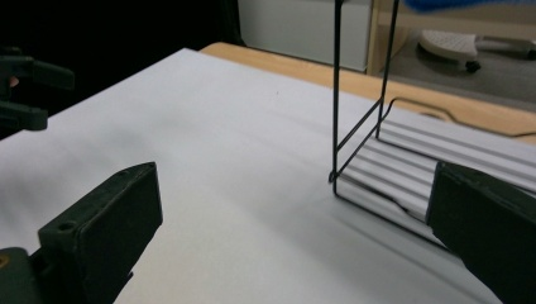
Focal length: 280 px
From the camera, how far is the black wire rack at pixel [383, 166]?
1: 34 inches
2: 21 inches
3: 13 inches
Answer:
3
